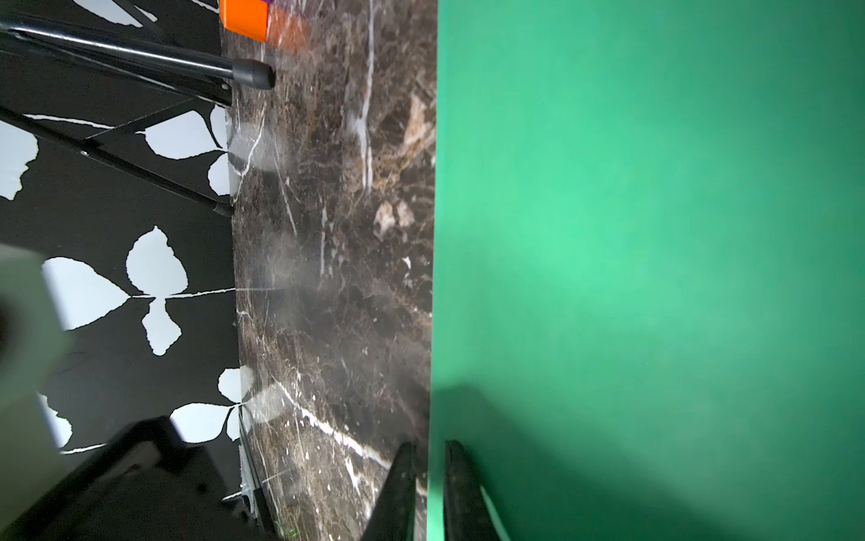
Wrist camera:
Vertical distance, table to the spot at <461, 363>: 0.0 inches
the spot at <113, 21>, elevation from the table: 4.6 inches
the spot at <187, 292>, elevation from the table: 2.4 inches
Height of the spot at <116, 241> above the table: 5.5 inches
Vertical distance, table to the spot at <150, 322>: 4.4 inches
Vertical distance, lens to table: 2.5 inches
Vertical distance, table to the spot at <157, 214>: 3.6 inches
